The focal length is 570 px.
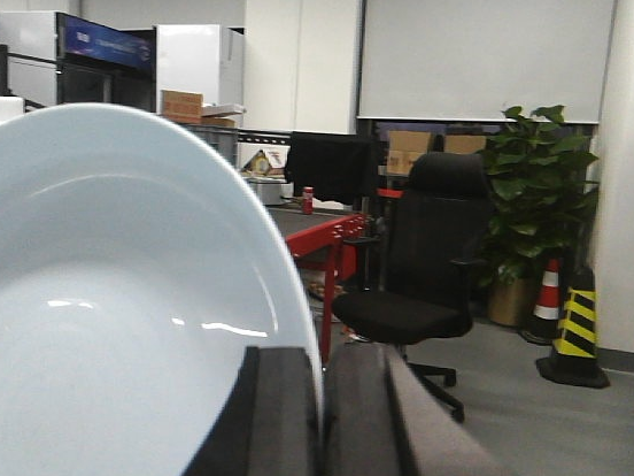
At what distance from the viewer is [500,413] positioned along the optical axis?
237.3 centimetres

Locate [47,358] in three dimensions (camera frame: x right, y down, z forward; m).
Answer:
(-0.083, 0.037, 0.178)

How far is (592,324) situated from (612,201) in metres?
0.600

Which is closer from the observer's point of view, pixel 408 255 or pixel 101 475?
pixel 101 475

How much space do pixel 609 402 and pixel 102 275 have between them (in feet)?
9.104

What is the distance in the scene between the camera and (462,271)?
7.287ft

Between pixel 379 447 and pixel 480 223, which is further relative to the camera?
pixel 480 223

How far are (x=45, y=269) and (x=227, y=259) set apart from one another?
66 mm

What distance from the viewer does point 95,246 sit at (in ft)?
0.598

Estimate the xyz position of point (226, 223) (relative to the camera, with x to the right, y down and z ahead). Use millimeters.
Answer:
(-26, -4, 161)

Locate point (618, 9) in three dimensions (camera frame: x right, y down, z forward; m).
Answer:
(1.628, -1.235, 3.086)

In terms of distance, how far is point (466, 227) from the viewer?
239.9 centimetres

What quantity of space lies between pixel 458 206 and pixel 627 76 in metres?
1.100

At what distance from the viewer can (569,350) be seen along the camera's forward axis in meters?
2.705

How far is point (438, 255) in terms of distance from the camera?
244.4 cm

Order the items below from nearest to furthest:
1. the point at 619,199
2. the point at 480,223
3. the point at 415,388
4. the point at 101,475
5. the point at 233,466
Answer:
the point at 233,466 → the point at 415,388 → the point at 101,475 → the point at 480,223 → the point at 619,199

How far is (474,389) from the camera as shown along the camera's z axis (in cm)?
258.6

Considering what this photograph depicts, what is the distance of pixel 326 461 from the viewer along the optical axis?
0.277 feet

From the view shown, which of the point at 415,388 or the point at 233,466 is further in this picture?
the point at 415,388

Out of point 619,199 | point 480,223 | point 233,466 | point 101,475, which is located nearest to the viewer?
point 233,466

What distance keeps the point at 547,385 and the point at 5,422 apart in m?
2.810

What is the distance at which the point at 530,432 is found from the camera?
7.290 feet

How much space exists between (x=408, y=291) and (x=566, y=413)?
0.811 metres
